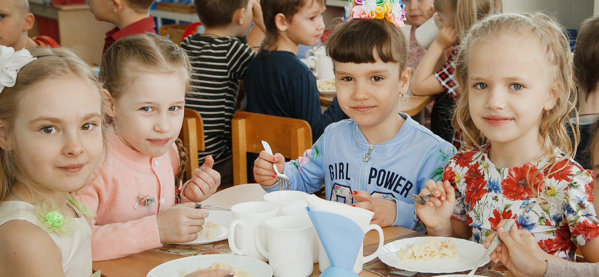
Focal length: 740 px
The actual length of the white plate at pixel x=436, y=265 is close to 7 inches.
Between the white ceramic mug at pixel x=248, y=227 and the girl in pink cardigan at pixel x=145, y=152, the more distant from the lens is the girl in pink cardigan.
Along the camera's viewing axis, the white plate at pixel x=436, y=265 is 46 inches out.
